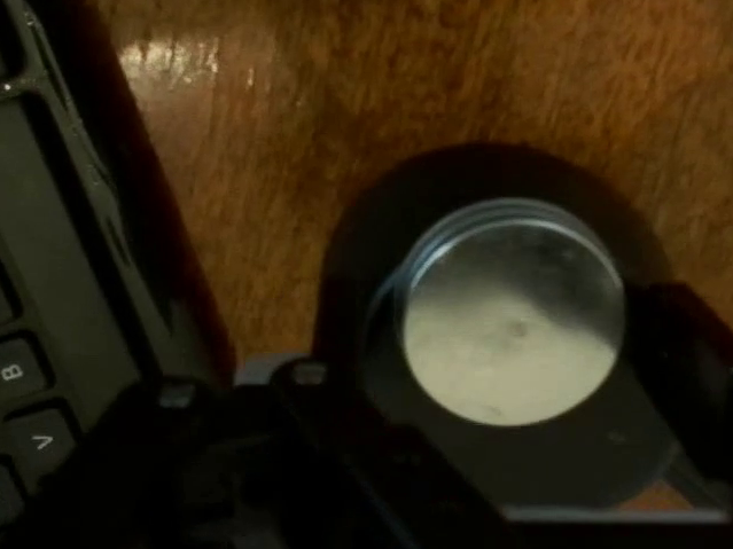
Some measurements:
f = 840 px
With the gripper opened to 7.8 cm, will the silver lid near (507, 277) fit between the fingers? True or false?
true
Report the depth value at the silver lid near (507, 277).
16 cm from the camera.
